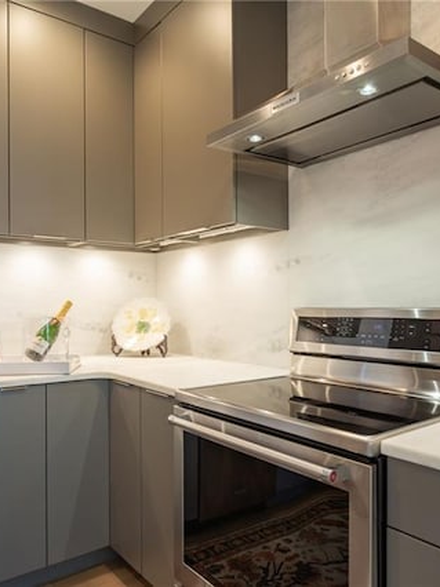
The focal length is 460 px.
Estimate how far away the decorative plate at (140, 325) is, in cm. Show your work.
Edge pixels: (110, 326), (171, 326)
Actual span ≈ 33.9 cm
Span in the image = 171 − 110 = 61 px
Depth = focal length × actual span / span in the image = 460 × 33.9 / 61 = 255.6 cm
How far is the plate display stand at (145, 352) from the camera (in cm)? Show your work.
Edge pixels: (110, 345), (168, 346)
Actual span ≈ 31.4 cm
Span in the image = √((168 − 110)² + (346 − 345)²) = 58 px
Depth = focal length × actual span / span in the image = 460 × 31.4 / 58 = 249.0 cm
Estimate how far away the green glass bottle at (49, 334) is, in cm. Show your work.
Edge pixels: (68, 300), (31, 360)
Actual span ≈ 32.1 cm
Span in the image = √((68 − 31)² + (360 − 300)²) = 70 px
Depth = focal length × actual span / span in the image = 460 × 32.1 / 70 = 210.9 cm
